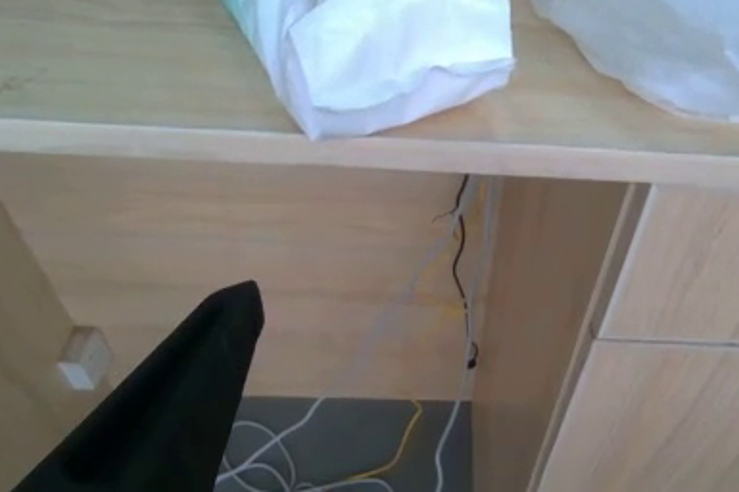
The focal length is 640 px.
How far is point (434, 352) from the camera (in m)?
1.211
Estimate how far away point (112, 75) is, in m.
0.327
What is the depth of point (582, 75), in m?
0.360
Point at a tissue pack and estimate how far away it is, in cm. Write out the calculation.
Location: (369, 37)
Opposite edges: (256, 54), (513, 54)
Size in the image = 513 - 256 = 257 px
Real size ≈ 12.2 cm
Depth = focal length * real size / size in the image = 640 * 12.2 / 257 = 30.4 cm
